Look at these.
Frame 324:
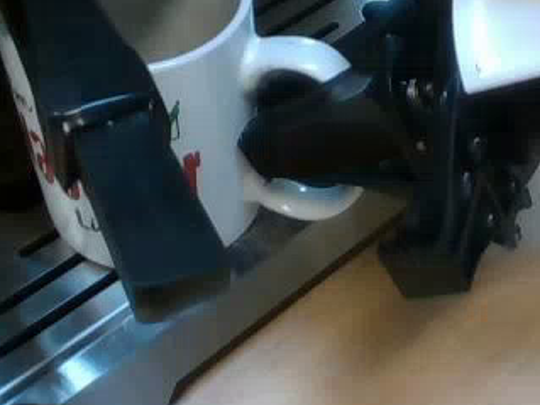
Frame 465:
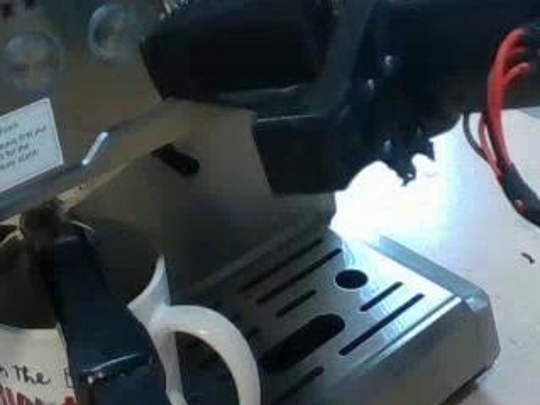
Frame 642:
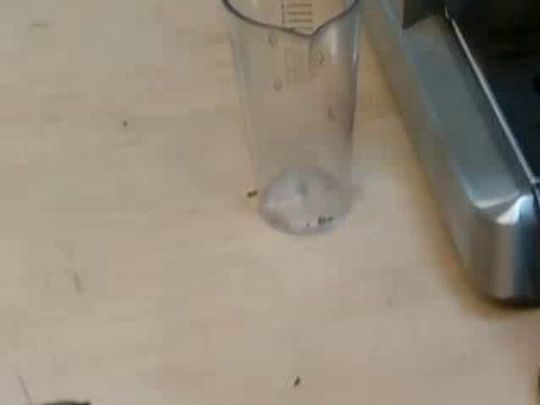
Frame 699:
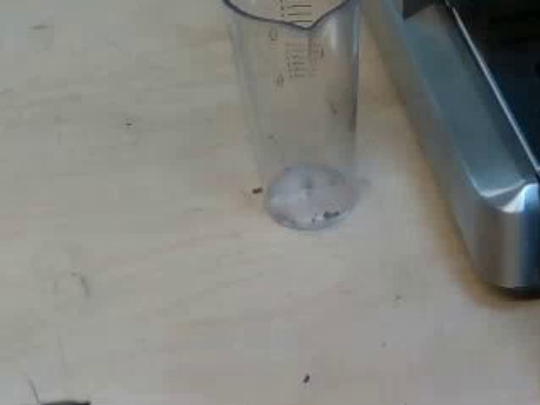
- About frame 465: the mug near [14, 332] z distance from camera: 411 mm
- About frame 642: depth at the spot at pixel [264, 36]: 367 mm
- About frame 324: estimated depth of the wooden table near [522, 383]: 406 mm
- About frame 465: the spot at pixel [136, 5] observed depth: 341 mm
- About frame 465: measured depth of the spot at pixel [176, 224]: 548 mm
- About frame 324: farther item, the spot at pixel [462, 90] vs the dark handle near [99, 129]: the spot at pixel [462, 90]
